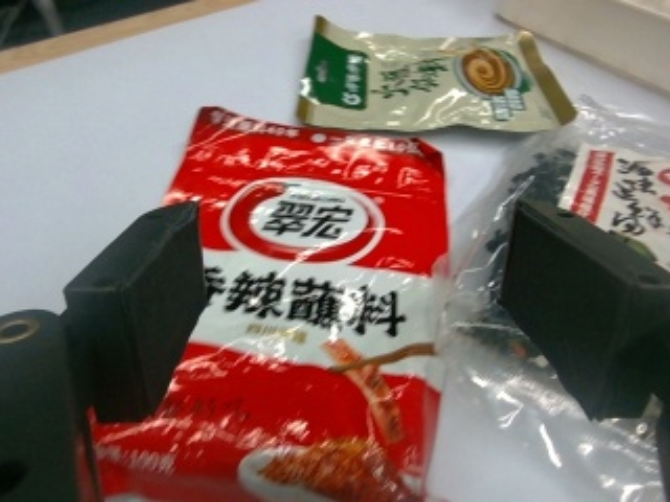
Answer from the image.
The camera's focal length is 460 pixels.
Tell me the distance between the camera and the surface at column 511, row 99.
Roughly 305mm
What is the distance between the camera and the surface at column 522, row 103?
Roughly 305mm
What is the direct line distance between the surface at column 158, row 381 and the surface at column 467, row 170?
Roughly 240mm
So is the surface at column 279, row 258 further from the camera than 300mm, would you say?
No
